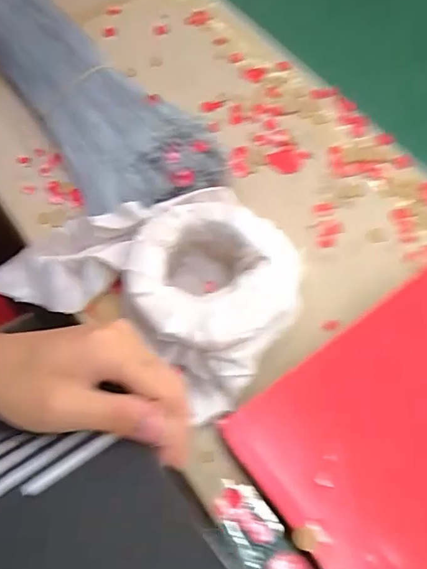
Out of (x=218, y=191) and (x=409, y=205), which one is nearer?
(x=218, y=191)

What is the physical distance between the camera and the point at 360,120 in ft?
1.572

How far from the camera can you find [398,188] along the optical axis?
1.466ft

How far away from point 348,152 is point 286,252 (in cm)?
17.8

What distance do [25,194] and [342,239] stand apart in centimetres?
29.4

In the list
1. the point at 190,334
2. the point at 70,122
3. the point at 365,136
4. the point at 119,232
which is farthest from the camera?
the point at 365,136

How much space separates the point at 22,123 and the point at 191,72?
0.608 ft

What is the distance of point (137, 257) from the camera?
353mm

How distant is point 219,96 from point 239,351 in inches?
11.42

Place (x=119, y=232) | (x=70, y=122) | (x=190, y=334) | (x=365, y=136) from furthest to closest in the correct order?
1. (x=365, y=136)
2. (x=70, y=122)
3. (x=119, y=232)
4. (x=190, y=334)

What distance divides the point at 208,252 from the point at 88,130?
0.524ft

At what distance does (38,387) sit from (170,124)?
0.270 m

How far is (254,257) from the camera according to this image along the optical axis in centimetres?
34.2

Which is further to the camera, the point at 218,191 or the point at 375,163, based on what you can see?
the point at 375,163

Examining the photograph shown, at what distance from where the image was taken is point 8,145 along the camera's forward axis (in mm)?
450

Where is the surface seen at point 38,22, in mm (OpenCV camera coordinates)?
(-174, -260, 452)

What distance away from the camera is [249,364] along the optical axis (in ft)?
1.092

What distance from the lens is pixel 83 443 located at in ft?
0.776

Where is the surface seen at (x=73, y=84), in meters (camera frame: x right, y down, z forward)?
(-0.132, -0.187, 0.430)

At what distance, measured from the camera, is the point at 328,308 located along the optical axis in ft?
1.299

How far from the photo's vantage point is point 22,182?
43.7 centimetres

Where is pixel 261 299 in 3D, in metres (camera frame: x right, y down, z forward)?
(0.031, 0.010, 0.322)

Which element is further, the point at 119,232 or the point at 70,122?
the point at 70,122
